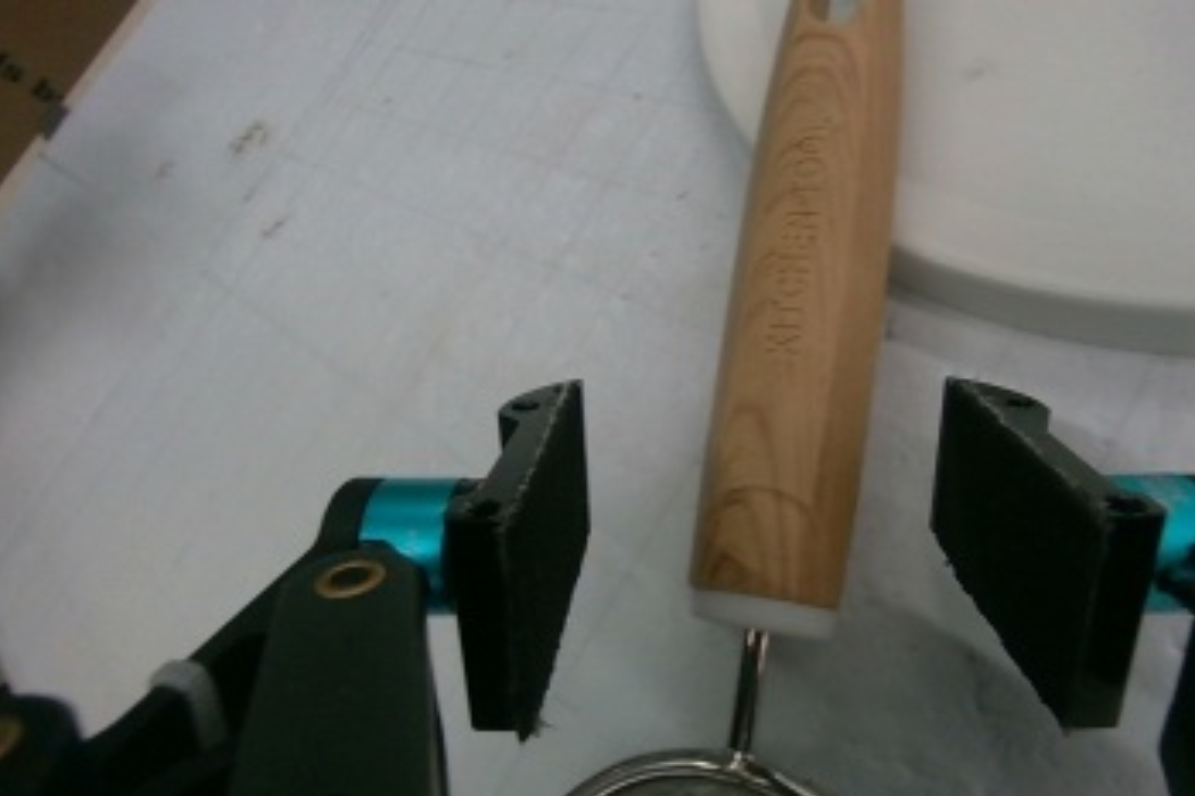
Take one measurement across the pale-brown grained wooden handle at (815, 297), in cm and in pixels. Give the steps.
True size ≈ 2.1 cm
Opposite edges: (737, 287), (882, 307)
Size in pixels = √((882 − 737)² + (307 − 287)²) = 146 px
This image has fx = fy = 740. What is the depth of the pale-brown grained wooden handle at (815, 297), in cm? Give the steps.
Depth = focal length × true size ÷ size in pixels = 740 × 2.1 ÷ 146 = 10.6 cm
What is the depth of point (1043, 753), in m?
0.096
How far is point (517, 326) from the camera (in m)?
0.168
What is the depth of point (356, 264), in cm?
20.5
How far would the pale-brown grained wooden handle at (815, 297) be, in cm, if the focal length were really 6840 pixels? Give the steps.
Depth = focal length × true size ÷ size in pixels = 6840 × 2.1 ÷ 146 = 98.4 cm
